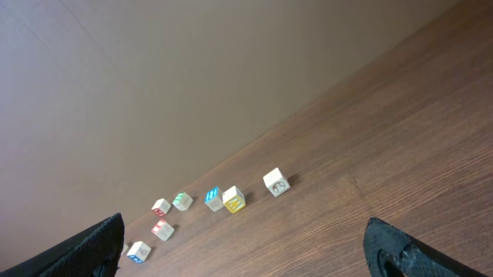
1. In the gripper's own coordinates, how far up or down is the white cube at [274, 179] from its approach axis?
Down: 156 mm.
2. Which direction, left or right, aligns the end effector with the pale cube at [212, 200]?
Left.
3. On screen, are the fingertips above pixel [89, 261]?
Yes.
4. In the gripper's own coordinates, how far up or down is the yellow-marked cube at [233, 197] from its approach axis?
Down: 205 mm.
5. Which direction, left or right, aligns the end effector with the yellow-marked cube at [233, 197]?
Left.
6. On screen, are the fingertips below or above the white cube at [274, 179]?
Below.
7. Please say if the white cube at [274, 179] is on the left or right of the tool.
Right.
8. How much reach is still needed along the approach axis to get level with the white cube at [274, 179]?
265 mm.
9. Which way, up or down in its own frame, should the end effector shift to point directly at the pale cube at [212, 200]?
Down.
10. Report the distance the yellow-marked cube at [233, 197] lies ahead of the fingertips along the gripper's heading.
282 mm.
